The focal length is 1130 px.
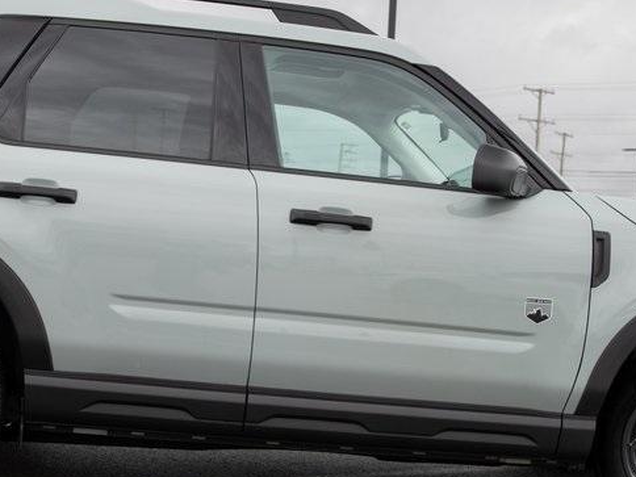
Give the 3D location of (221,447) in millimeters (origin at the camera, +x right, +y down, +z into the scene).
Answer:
(-371, 797, 4357)

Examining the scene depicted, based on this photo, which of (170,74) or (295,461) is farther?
(295,461)

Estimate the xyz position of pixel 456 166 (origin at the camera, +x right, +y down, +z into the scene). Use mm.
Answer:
(539, -283, 4387)

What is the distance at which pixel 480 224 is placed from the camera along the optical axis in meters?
4.27

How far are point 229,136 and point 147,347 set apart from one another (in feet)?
2.83

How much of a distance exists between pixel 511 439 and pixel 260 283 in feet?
3.66

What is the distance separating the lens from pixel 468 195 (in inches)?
169

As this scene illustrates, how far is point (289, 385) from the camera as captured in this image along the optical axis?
4196 millimetres

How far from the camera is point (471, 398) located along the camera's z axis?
427 cm

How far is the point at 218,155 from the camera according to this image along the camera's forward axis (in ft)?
14.1

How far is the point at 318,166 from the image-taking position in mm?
4325

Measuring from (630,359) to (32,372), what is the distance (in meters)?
2.31

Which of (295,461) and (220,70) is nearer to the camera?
(220,70)

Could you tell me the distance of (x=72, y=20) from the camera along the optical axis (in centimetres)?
445

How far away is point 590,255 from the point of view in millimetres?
4319

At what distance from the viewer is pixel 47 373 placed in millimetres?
4206

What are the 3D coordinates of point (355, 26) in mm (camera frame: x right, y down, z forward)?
(157, -888, 4681)

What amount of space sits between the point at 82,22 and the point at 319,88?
3.26ft

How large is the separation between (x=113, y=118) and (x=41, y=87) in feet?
1.04

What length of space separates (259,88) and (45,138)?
86 centimetres
